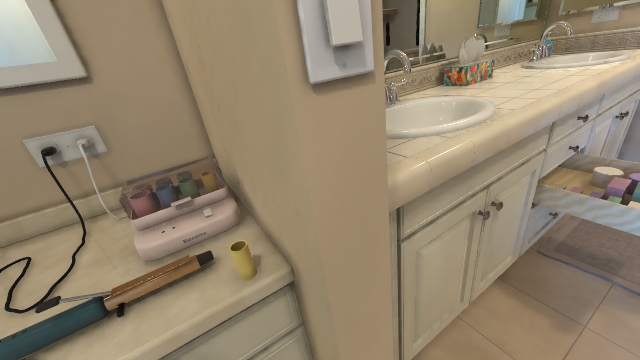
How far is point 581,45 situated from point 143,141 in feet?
8.175

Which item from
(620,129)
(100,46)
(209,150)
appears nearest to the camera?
(100,46)

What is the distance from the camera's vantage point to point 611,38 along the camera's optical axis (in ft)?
5.002

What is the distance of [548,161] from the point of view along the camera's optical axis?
98.6 cm

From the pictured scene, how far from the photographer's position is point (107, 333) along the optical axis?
366 mm

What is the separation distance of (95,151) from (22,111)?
0.153m

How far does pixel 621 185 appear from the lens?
3.118 feet

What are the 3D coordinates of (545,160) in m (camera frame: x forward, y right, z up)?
(0.969, 0.861, 0.074)

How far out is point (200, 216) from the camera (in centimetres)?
55.1

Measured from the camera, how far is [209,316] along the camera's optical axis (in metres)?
0.375

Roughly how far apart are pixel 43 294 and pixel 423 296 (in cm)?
87.8

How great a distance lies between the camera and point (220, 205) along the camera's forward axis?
583mm

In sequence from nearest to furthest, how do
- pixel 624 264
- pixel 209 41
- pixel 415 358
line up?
pixel 209 41 → pixel 415 358 → pixel 624 264

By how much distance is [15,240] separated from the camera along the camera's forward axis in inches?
25.24

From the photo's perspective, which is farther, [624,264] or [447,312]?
[624,264]

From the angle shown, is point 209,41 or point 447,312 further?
point 447,312

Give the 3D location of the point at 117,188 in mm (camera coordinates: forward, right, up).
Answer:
(725, -579, -24)

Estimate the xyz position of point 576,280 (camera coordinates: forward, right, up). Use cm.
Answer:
(119.4, 120.8, -47.3)

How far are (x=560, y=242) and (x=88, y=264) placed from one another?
78.94 inches

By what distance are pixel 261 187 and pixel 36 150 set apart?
629 mm

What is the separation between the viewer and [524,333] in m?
1.022

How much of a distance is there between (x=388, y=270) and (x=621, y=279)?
1516 millimetres

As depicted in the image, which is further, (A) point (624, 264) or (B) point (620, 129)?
(B) point (620, 129)
